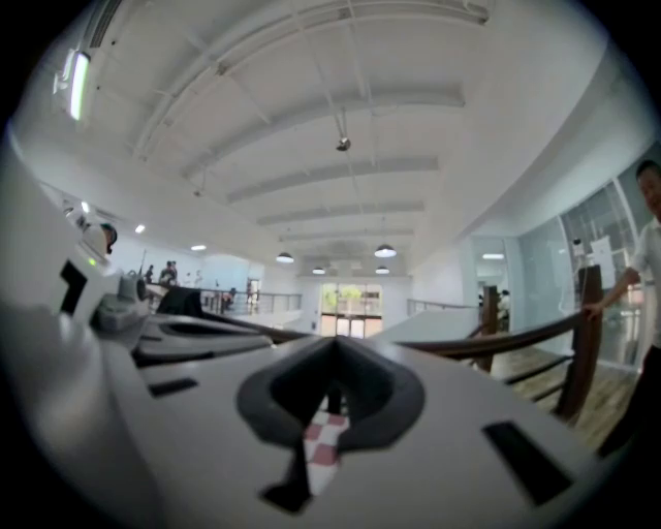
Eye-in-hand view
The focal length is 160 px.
- How much further from the lens than point x=203, y=156 is point x=404, y=211? Round it.
- 1.5 m.
- Which is nearer to us in this shot, point x=311, y=120 or point x=264, y=209?
- Point x=311, y=120.
- Looking at this photo, what's the depth of point x=282, y=217? Round it.
- 4.7 m.
